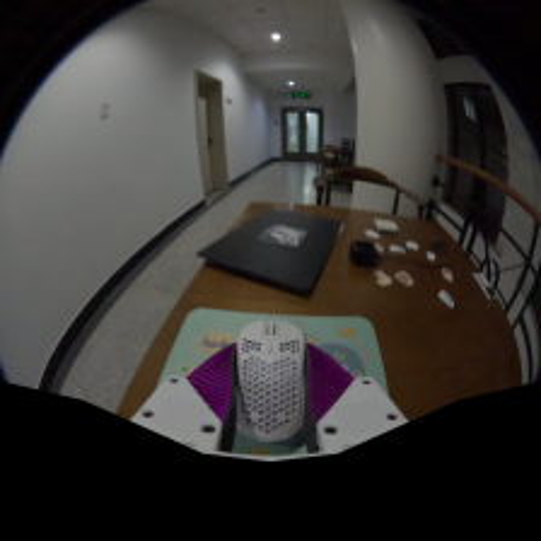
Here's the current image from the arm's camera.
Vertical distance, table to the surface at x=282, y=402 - 86 millimetres.
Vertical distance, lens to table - 224 millimetres.
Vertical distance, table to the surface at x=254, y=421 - 77 millimetres.
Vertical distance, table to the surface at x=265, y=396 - 89 millimetres.
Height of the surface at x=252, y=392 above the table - 90 millimetres.
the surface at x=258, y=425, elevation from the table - 75 millimetres.
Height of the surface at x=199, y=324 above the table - 0 millimetres.
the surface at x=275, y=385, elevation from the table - 93 millimetres.
